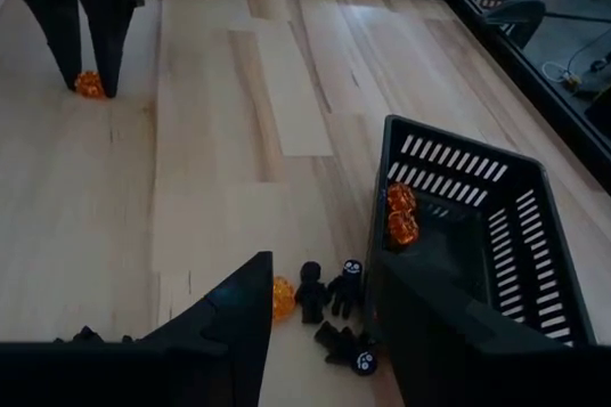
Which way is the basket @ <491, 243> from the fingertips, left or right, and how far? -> right: 0.134 meters
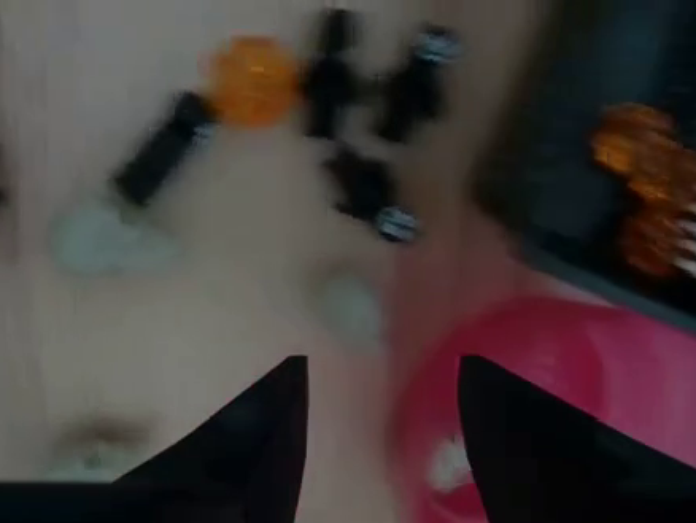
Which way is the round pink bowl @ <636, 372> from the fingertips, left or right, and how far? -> right: 0.104 meters
